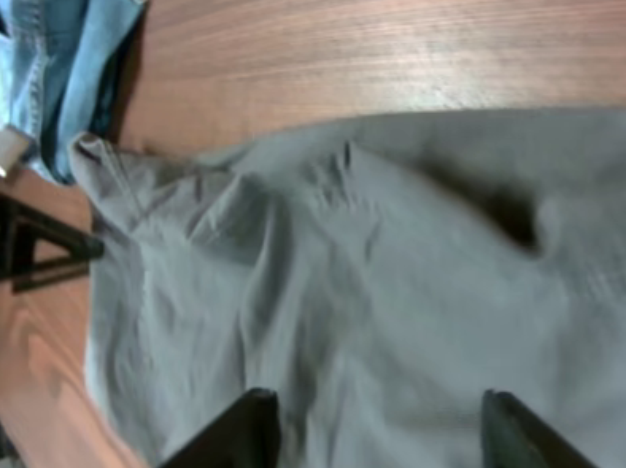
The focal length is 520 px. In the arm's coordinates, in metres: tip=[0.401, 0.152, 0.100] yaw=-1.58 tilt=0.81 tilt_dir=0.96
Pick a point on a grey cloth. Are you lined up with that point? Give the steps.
Grey cloth: pixel (618, 264)
Spot straight below the gripper: (590, 325)
Error right in the image ≈ 0.011 m
Error up in the image ≈ 0.022 m
Image right, in the arm's axes = (cos(yaw), sin(yaw)) = (cos(-1.58), sin(-1.58)) = (-0.009, -1.000)
Image up, in the arm's axes = (-sin(yaw), cos(yaw)) = (1.000, -0.009)
Move = error right × image right + error up × image up = 0.011 × (-0.009, -1.000) + 0.022 × (1.000, -0.009) = (0.022, -0.011) m
Target = tip + move = (0.401, 0.152) + (0.022, -0.011) = (0.423, 0.141) m
Distance to move = √(0.022² + (-0.011)²) = 0.025 m
Lined up (within 0.02 m)? 0.025 ≥ 0.02, so no
